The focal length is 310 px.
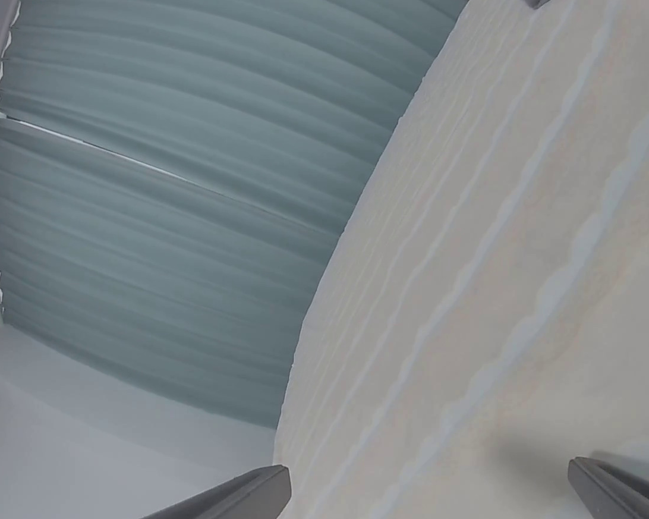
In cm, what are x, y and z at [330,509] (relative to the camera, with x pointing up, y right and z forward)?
(-24.8, -0.9, 25.6)

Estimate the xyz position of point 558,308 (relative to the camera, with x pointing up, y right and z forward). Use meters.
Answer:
(-0.018, 0.095, 0.101)

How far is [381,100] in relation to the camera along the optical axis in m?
1.35

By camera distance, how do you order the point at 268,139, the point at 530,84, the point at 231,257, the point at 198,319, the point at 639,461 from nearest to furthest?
the point at 639,461
the point at 530,84
the point at 268,139
the point at 231,257
the point at 198,319

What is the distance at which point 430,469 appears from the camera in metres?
0.14

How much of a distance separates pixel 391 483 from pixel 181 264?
5.953 ft

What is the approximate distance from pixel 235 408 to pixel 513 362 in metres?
2.48

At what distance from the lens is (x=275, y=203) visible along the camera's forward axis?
1591mm

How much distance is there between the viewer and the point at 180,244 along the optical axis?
172.3cm

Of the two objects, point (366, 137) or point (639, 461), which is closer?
point (639, 461)

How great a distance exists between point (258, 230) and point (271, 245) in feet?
0.34

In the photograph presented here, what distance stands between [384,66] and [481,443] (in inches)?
60.22

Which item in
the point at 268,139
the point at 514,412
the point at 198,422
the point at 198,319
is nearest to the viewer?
the point at 514,412

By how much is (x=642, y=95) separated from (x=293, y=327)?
6.184 ft

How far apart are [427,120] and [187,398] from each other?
2431 mm

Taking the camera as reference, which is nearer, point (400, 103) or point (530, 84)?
point (530, 84)

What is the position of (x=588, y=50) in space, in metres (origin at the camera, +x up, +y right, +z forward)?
(0.153, 0.160, 0.140)

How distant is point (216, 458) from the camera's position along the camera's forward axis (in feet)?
6.35

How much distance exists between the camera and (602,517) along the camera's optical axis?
1.53 inches

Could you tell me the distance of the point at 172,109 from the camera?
1444mm

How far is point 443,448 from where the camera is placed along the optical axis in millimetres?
136

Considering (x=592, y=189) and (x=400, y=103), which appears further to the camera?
(x=400, y=103)

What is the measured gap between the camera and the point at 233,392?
2145 millimetres
